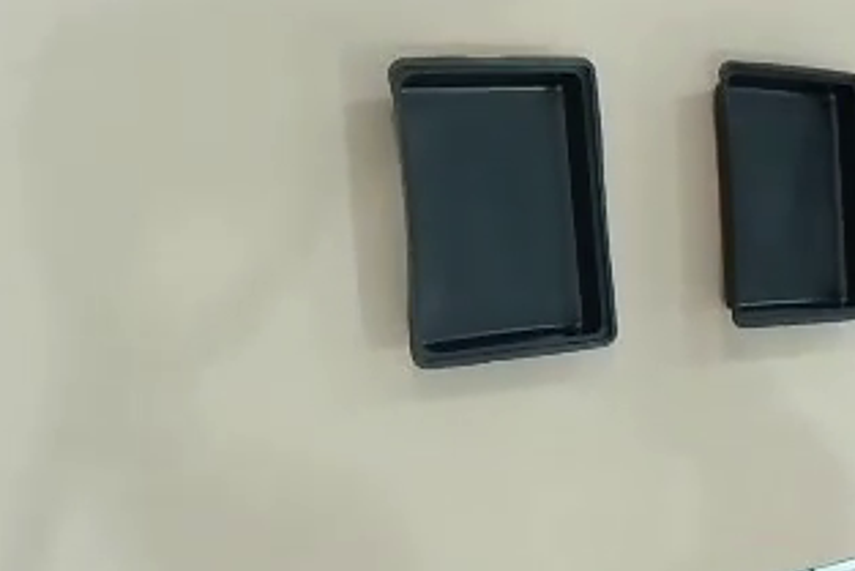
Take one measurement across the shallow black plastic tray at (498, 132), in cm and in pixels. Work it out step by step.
Physical size ≈ 12.7 cm
Edge pixels: (408, 213), (601, 198)
Size in the image = √((601 − 408)² + (213 − 198)²) = 194 px
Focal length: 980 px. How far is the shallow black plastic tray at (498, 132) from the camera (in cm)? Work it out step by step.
Distance = focal length × physical size / size in the image = 980 × 12.7 / 194 = 64.2 cm
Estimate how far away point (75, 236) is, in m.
0.537
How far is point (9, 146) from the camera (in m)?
0.517
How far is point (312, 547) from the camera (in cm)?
60.5
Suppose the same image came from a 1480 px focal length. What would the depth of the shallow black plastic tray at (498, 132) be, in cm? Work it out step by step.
Distance = focal length × physical size / size in the image = 1480 × 12.7 / 194 = 96.9 cm
